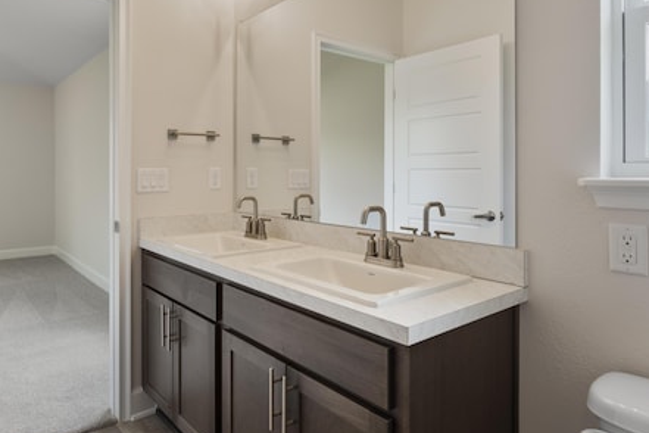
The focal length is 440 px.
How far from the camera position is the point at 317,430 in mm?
1289

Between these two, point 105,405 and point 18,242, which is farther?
point 18,242

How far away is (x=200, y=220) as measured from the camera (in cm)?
237

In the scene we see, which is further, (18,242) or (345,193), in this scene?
(18,242)

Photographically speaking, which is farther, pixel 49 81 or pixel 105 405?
pixel 49 81

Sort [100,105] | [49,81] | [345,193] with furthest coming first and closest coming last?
[49,81]
[100,105]
[345,193]

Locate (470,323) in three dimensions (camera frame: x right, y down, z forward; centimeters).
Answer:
(38, 28, 126)

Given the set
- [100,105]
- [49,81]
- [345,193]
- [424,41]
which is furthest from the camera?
[49,81]

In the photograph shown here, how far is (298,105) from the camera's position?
218cm

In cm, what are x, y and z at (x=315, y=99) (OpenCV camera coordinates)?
(-5, -56, 208)

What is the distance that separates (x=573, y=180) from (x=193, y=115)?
177 cm

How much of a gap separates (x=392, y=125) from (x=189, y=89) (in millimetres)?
1164

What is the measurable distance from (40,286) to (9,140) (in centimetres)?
223

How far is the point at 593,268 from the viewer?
129 cm

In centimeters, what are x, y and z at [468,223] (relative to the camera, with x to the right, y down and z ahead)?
(47, 1, 155)

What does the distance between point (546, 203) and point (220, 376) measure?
4.07 feet

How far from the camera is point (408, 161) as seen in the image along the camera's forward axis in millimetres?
1712

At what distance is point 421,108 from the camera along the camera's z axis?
5.43 ft

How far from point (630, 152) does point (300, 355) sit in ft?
3.44

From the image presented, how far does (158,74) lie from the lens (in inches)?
83.8

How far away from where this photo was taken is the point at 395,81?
171 centimetres

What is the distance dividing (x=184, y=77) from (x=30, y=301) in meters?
2.87

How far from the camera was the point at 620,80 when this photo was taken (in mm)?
1266
